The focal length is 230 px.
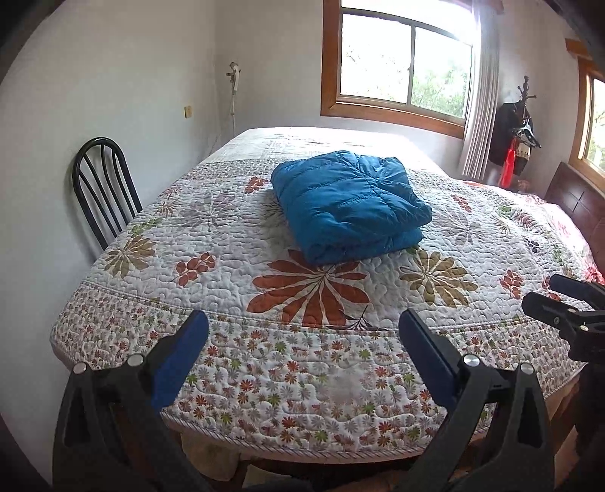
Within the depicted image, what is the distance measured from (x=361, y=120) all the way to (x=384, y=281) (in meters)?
1.95

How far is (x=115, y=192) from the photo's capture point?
852 millimetres

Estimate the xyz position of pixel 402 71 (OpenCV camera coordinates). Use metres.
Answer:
(0.916, -1.636, 1.550)

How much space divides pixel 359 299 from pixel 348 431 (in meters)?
0.18

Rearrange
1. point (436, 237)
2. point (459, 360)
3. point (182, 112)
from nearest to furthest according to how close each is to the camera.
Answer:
point (459, 360) → point (436, 237) → point (182, 112)

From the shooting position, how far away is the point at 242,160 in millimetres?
790

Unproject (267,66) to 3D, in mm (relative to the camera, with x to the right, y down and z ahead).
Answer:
(-306, -1576, 1550)

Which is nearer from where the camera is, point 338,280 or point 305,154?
point 338,280

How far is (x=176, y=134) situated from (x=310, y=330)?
5.441 feet

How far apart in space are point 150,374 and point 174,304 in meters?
0.28

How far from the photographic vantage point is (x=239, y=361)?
23.9 centimetres

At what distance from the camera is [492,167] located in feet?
5.76

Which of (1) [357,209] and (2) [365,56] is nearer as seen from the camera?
(1) [357,209]

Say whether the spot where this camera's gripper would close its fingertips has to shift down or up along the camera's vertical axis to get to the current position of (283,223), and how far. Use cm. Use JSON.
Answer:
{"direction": "up", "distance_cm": 8.4}

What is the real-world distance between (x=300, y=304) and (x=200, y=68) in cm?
203.8

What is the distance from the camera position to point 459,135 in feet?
5.71

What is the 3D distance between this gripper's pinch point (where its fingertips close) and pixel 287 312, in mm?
171

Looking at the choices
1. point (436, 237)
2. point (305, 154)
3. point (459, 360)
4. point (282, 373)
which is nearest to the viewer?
point (459, 360)

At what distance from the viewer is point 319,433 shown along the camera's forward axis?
0.18 m

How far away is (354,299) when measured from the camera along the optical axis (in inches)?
12.17

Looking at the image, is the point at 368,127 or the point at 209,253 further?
the point at 368,127

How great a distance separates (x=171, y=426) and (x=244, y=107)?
2.21 m

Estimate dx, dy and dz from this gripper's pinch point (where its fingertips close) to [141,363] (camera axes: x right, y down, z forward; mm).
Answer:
(-60, 8, -67)

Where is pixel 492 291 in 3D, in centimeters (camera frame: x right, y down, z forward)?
(33.2, 7.6, 30.5)

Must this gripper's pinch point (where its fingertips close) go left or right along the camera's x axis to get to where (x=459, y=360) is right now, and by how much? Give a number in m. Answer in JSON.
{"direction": "right", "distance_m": 0.060}

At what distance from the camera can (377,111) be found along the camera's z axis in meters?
1.76

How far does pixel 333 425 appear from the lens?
183mm
